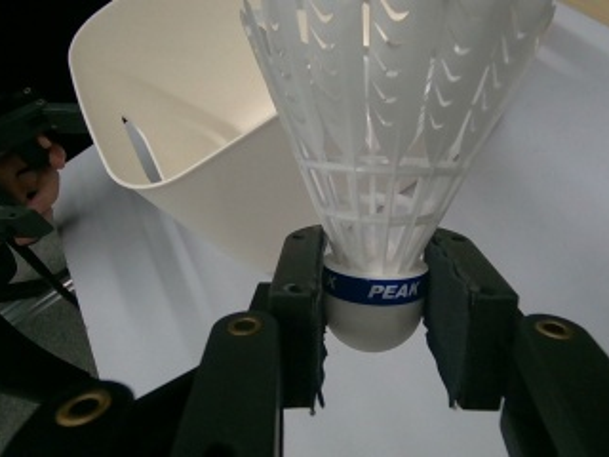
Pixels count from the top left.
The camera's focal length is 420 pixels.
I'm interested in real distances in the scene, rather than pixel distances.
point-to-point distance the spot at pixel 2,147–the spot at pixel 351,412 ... 12.6 inches
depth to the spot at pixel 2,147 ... 12.8 inches
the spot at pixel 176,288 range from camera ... 14.0 inches
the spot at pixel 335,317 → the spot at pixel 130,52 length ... 11.8 inches
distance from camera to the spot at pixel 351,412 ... 10.4 inches
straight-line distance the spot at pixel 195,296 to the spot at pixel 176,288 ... 0.9 inches
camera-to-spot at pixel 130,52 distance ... 12.3 inches
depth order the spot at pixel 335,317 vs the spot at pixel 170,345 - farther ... the spot at pixel 170,345
